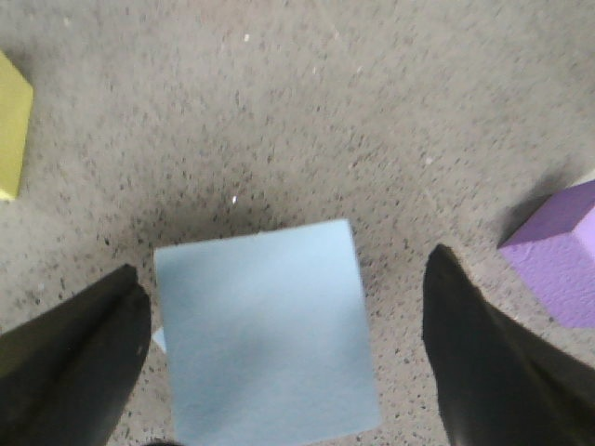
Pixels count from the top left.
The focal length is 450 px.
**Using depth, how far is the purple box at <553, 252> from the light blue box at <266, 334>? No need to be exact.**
18 cm

